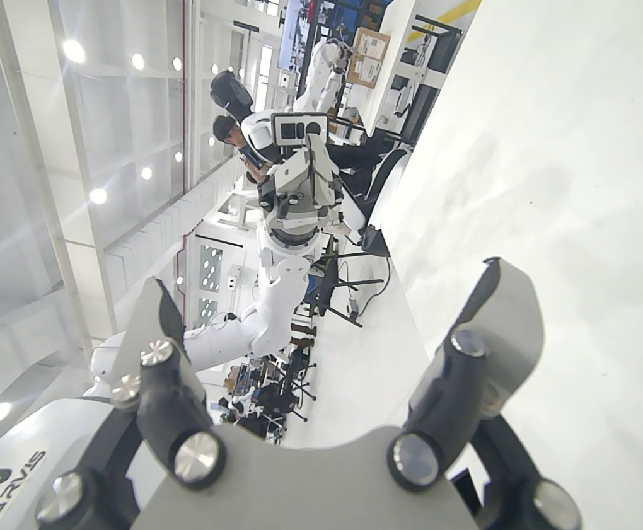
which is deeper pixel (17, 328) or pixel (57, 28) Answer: Pixel (17, 328)
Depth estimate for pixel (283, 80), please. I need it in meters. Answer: 5.1 m
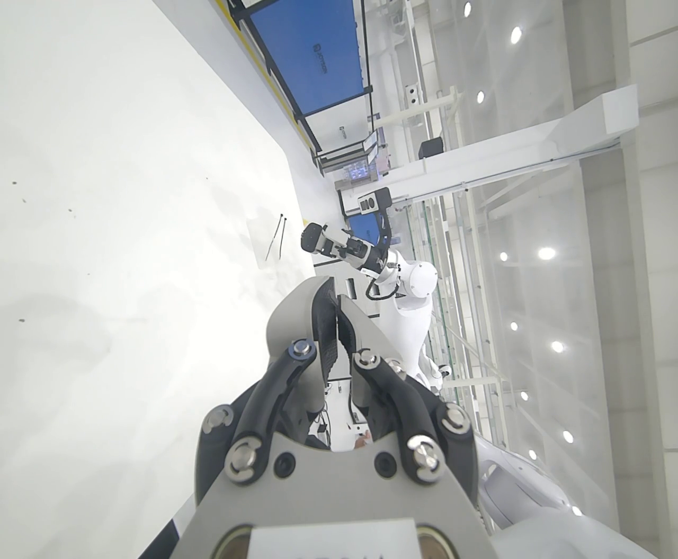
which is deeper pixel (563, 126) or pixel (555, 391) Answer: Pixel (555, 391)
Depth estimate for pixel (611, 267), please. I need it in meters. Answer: 2.4 m
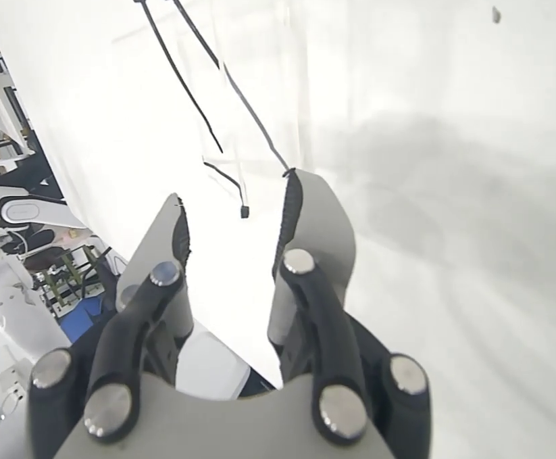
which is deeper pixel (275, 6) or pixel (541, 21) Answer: Pixel (275, 6)
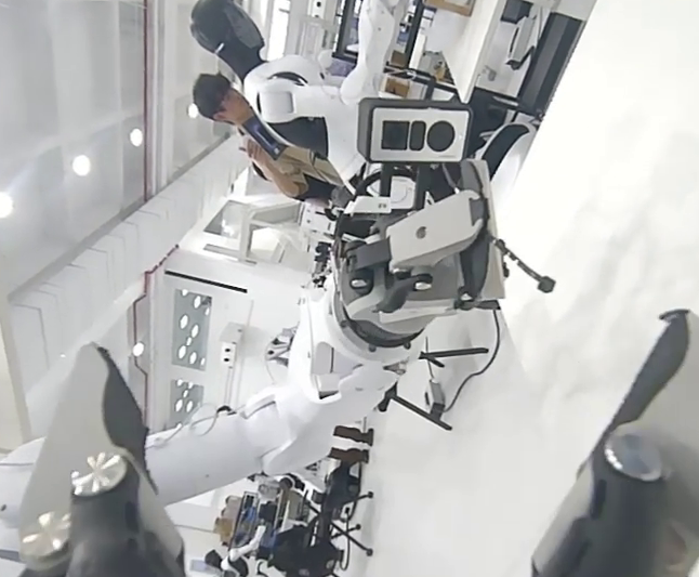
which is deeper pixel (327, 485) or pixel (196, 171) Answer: Pixel (196, 171)
